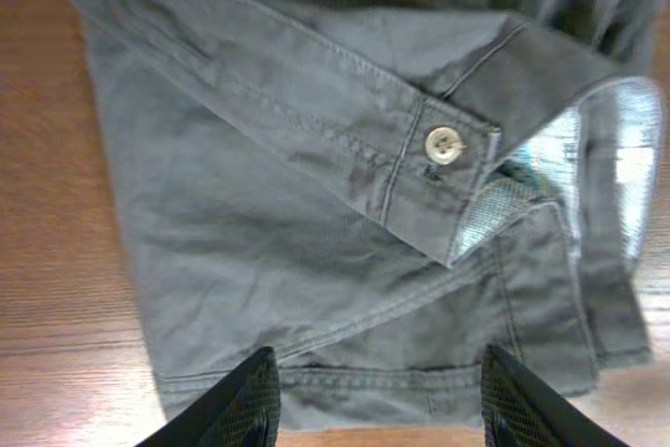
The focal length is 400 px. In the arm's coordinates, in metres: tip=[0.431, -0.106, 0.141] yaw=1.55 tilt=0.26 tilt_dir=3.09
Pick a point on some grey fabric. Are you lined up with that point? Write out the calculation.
Grey fabric: pixel (317, 246)
Spot straight below the gripper: (380, 245)
Error right in the picture ≈ -0.033 m
Error up in the picture ≈ -0.001 m
Picture right, in the arm's axes = (cos(yaw), sin(yaw)) = (cos(1.55), sin(1.55)) = (0.021, 1.000)
Picture up, in the arm's axes = (-sin(yaw), cos(yaw)) = (-1.000, 0.021)
Move = error right × picture right + error up × picture up = -0.033 × (0.021, 1.000) + (-0.001) × (-1.000, 0.021) = (0.000, -0.033) m
New position = tip + move = (0.431, -0.106) + (0.000, -0.033) = (0.431, -0.139) m
Length of the move = √(0.000² + (-0.033)²) = 0.033 m
Lined up (within 0.02 m)? 0.033 ≥ 0.02, so no
